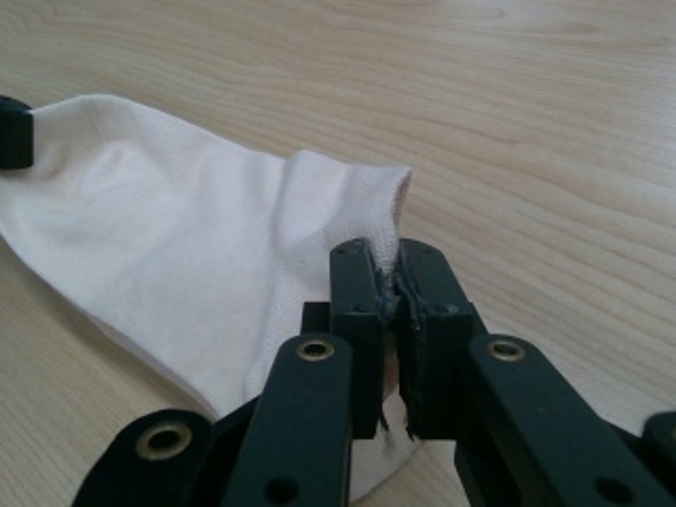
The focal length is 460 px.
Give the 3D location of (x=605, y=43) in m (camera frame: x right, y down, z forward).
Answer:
(0.135, -0.106, 0.227)

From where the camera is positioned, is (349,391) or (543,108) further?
(543,108)

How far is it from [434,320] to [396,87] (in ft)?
0.626

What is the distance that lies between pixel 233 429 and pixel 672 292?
0.155m

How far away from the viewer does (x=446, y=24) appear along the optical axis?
0.261 metres

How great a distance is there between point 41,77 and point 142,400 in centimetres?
26.7

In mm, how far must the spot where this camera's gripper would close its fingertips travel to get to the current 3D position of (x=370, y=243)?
14

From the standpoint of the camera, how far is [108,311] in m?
0.155

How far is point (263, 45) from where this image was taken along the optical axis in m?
0.285

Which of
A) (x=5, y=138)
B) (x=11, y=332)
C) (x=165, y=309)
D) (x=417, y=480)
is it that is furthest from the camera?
(x=11, y=332)

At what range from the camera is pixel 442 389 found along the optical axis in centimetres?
7.6

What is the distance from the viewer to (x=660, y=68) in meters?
0.210

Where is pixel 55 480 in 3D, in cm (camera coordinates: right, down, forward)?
(-9.5, 7.7, 15.6)

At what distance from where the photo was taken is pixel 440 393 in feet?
0.251

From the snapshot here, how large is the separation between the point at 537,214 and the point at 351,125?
0.326 feet

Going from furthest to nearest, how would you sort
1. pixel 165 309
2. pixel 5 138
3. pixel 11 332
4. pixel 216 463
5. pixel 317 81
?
1. pixel 317 81
2. pixel 11 332
3. pixel 5 138
4. pixel 165 309
5. pixel 216 463

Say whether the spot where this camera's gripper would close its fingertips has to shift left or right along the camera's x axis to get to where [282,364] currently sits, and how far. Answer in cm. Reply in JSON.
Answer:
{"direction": "left", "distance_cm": 1.9}

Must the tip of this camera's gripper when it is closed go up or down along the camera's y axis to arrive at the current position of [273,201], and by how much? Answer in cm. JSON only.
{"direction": "up", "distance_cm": 2.4}

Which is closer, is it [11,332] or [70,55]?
[11,332]

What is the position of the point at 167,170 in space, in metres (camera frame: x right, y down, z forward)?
(-0.068, -0.033, 0.185)

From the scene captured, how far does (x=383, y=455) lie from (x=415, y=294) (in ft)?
0.190

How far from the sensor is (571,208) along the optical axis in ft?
0.581

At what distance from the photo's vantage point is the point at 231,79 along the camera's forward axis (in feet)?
0.889

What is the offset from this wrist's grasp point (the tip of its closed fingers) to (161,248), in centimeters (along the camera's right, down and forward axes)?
(-7.3, -0.8, 5.2)

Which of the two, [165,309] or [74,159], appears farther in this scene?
[74,159]

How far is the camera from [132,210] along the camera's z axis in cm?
17.9

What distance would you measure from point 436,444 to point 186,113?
0.217 metres
